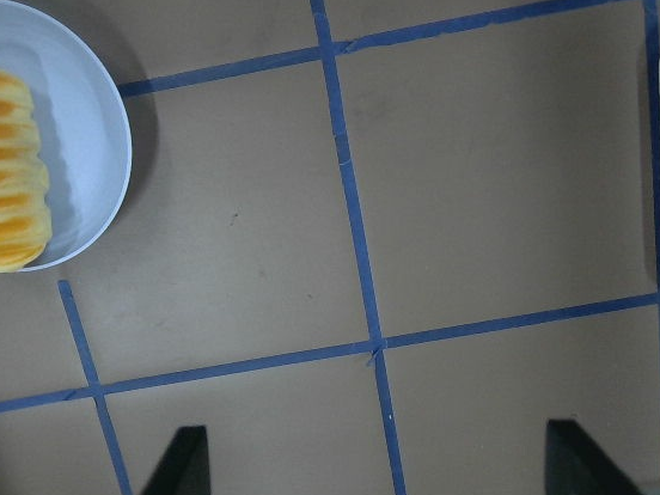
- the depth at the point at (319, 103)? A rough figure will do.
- 0.42 meters
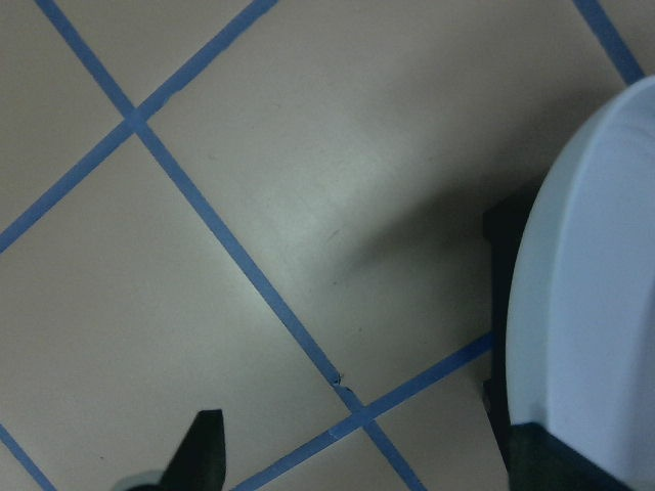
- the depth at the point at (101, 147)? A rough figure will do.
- 0.29 meters
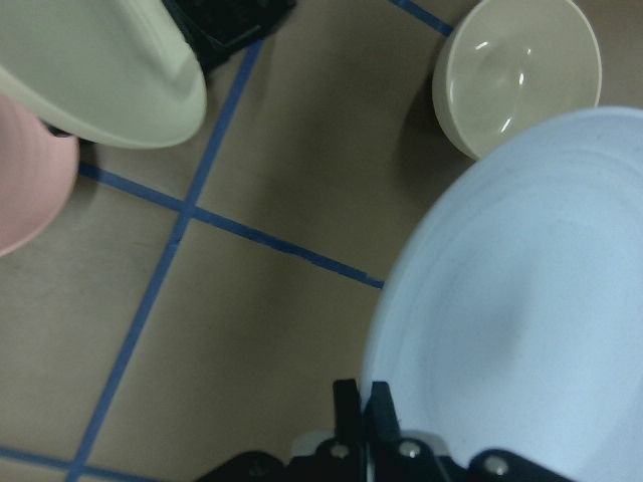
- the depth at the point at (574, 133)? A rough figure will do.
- 0.17 meters
